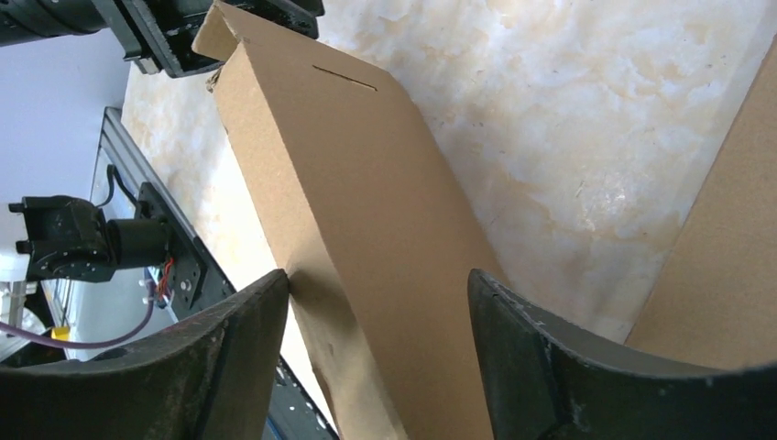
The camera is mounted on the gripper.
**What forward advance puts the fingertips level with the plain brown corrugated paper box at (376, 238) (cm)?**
Approximately 1.7 centimeters.

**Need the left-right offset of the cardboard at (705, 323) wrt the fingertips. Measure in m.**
About 0.126 meters to the right, I think.

